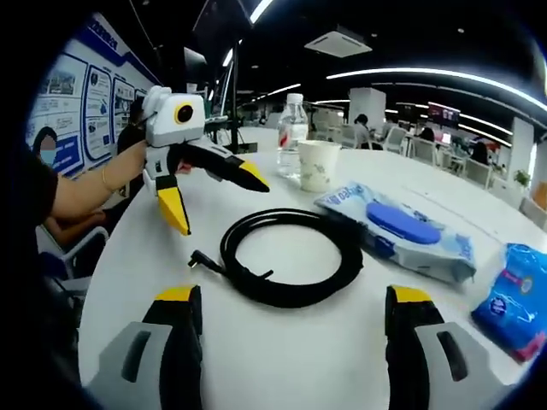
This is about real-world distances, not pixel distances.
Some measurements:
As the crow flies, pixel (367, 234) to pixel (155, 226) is 261 mm.
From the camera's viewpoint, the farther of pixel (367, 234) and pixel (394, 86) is pixel (394, 86).
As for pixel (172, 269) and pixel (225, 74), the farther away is pixel (225, 74).
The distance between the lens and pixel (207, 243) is 175 mm.
